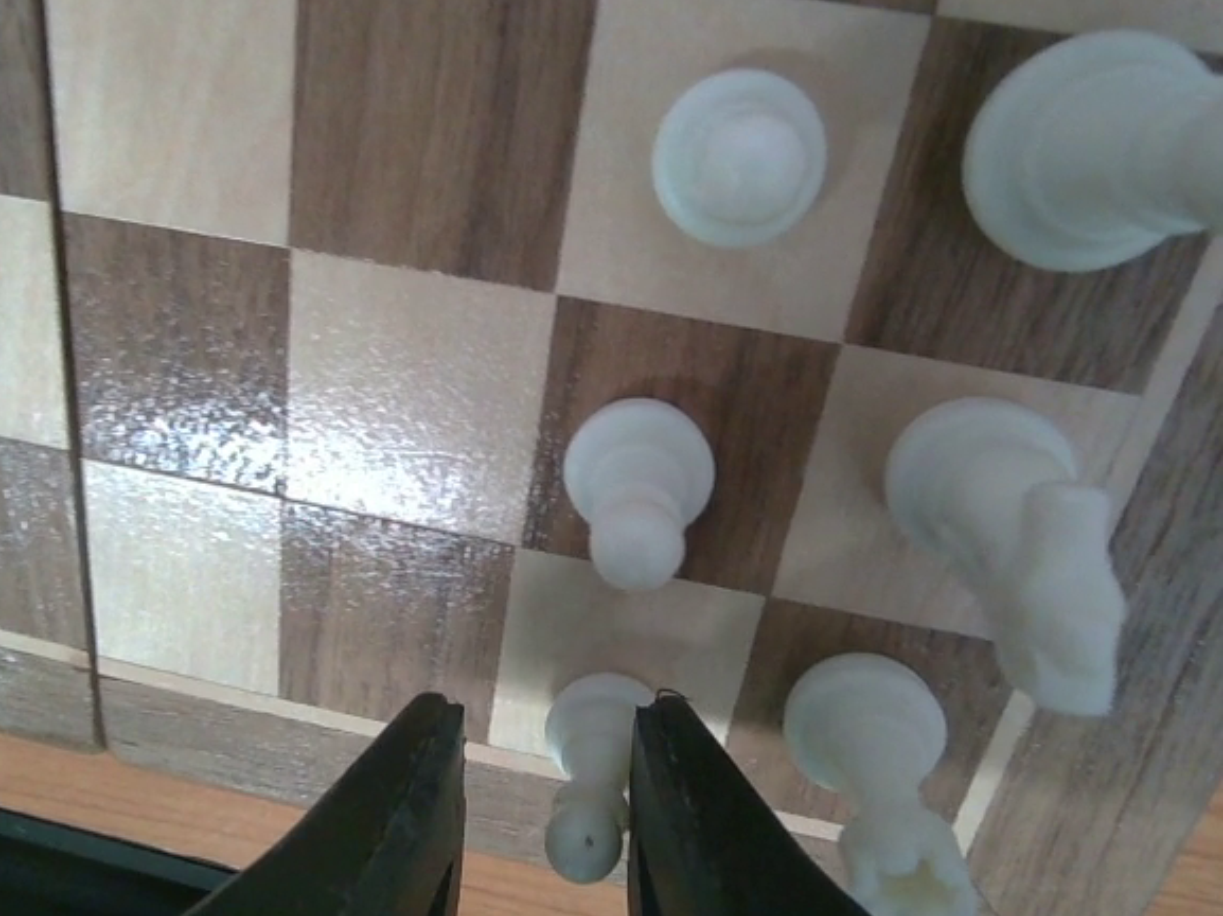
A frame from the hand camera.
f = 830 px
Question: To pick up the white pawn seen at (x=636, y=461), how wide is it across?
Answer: 1.5 cm

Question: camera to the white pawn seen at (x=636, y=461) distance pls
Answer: 8.4 cm

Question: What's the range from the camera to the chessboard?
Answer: 9.1 cm

